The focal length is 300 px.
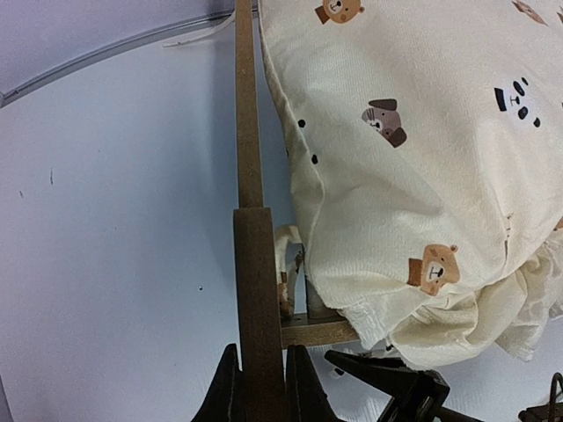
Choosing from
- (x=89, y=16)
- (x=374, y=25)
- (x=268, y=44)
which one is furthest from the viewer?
(x=89, y=16)

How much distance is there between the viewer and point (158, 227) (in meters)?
0.318

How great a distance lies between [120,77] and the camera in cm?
38.0

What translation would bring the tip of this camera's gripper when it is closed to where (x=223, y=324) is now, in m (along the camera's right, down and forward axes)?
(-0.050, 0.070, 0.197)

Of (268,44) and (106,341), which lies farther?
(106,341)

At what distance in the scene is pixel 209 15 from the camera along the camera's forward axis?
0.420 metres

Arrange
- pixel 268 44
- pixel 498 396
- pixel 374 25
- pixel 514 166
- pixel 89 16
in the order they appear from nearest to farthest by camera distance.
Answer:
pixel 514 166 → pixel 374 25 → pixel 268 44 → pixel 498 396 → pixel 89 16

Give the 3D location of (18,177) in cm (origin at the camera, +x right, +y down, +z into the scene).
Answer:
(-38.4, -4.4, 33.7)

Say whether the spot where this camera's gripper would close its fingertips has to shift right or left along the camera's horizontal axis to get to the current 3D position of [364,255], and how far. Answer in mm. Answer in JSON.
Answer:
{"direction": "right", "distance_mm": 35}

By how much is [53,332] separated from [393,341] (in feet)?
1.228

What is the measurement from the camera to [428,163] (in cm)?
12.5

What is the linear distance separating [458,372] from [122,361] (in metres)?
0.388

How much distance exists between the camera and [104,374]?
0.883ft

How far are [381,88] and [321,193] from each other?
0.063 m

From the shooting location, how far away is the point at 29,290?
29.2 centimetres

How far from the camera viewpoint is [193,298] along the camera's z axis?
297 millimetres

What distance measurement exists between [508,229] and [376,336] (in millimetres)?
86

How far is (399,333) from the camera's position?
0.431 feet

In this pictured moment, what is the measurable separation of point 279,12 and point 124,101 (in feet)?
0.957

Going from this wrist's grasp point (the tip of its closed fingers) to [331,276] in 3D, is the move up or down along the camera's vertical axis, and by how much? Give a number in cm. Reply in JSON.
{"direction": "up", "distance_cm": 2.5}

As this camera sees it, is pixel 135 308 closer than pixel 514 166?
No

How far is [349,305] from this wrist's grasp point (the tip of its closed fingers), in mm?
40

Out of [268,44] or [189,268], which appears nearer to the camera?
[268,44]

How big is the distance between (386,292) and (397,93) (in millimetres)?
96

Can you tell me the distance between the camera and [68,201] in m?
0.326

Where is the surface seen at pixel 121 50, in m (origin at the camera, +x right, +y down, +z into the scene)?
(-0.246, -0.254, 0.401)

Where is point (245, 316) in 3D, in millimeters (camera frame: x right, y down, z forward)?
(-8, 33, 86)
